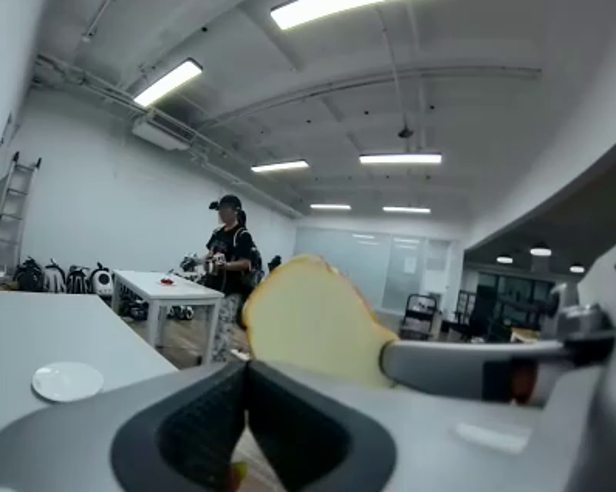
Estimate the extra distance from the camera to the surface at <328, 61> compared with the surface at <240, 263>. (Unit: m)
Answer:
About 0.63 m.
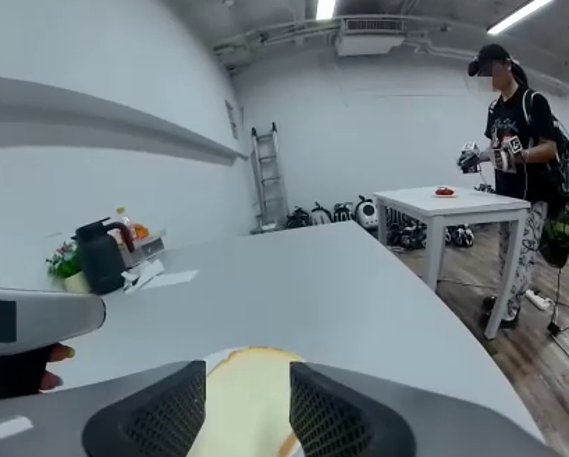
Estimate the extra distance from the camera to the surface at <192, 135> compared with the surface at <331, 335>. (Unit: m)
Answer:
About 1.16 m.
